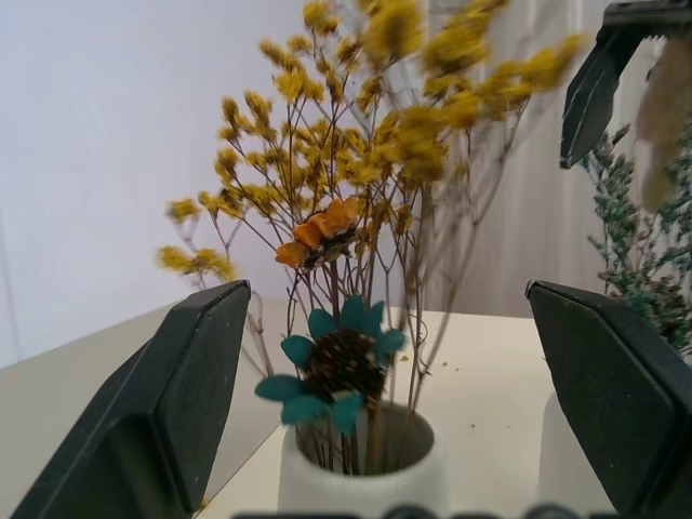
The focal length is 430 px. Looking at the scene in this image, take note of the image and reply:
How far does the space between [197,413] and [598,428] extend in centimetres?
7.0

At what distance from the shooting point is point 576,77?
0.18m

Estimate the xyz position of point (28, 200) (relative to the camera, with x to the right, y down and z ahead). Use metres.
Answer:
(-0.396, -0.076, 0.525)

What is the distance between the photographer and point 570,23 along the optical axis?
45.42 inches

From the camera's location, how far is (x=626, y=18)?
196mm

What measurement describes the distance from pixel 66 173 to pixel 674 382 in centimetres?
67.9

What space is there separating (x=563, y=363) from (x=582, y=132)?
0.14 m

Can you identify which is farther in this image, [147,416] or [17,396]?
[17,396]

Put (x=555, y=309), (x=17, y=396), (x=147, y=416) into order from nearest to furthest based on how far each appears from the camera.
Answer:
(x=147, y=416), (x=555, y=309), (x=17, y=396)

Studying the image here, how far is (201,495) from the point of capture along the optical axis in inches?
2.87

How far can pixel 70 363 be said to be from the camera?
51.9 cm

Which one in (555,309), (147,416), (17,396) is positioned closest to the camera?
(147,416)

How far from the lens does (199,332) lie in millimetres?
72

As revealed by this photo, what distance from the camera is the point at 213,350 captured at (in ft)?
0.25

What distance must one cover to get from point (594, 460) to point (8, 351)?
2.085 feet

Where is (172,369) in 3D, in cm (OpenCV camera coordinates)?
(-2.6, 1.7, 6.5)

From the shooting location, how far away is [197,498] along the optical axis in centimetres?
7.1

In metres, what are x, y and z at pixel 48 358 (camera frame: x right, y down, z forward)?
(-0.380, 0.124, 0.537)

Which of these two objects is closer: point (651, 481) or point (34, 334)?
point (651, 481)

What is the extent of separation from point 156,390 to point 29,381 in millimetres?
543

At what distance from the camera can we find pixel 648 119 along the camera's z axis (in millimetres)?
212

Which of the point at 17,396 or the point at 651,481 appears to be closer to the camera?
the point at 651,481
